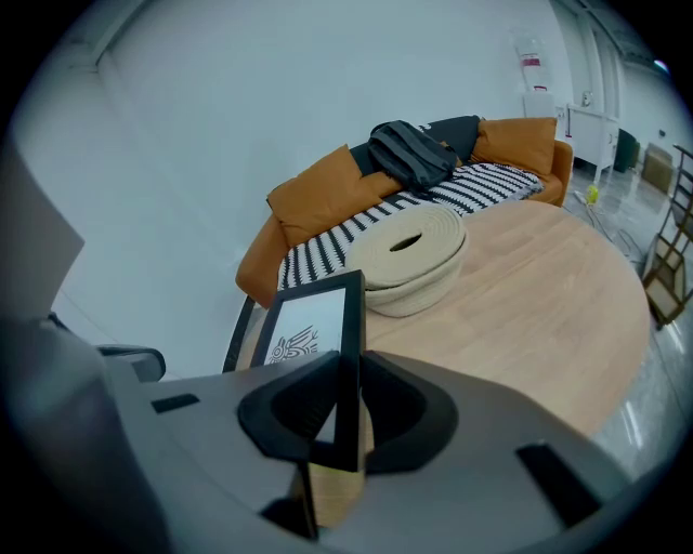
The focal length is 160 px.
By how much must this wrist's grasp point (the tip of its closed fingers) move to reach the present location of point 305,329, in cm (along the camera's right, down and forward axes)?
(-3.3, -0.1, 3.6)

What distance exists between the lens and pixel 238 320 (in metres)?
1.09

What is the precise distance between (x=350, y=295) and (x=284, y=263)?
2.052 ft

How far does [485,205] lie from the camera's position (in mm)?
481

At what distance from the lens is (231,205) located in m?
0.88

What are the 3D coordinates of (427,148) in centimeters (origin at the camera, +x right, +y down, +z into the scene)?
(38.2, -61.6, 64.7)

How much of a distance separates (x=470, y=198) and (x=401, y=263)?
569 mm

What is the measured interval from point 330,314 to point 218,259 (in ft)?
4.54

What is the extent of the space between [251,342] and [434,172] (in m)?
0.96

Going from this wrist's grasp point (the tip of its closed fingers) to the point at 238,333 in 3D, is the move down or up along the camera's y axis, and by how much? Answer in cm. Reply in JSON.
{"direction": "down", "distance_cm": 40.1}

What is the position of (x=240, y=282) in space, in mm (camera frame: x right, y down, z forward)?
(-382, 34, 511)

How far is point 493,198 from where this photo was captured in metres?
0.48

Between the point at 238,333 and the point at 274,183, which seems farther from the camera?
the point at 238,333

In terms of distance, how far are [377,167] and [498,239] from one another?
736mm

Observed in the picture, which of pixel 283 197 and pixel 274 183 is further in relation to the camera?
pixel 274 183

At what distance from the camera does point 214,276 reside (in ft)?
3.37

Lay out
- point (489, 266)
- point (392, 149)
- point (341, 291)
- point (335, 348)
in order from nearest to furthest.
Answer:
point (335, 348) → point (341, 291) → point (489, 266) → point (392, 149)

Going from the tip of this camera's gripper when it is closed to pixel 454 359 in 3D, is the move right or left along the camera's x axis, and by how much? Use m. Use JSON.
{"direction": "right", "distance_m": 0.156}

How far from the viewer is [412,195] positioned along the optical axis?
2.276 feet

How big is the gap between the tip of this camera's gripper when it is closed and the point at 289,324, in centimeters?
6.8

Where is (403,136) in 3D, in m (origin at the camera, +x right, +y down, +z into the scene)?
(0.274, -0.700, 0.671)

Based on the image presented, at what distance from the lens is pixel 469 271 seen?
27.1 centimetres

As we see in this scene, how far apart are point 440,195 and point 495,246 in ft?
1.47

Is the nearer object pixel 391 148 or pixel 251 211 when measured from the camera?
pixel 391 148

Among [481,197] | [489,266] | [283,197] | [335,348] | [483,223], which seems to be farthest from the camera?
[283,197]

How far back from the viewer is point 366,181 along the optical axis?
2.466ft

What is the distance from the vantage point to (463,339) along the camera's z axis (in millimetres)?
205
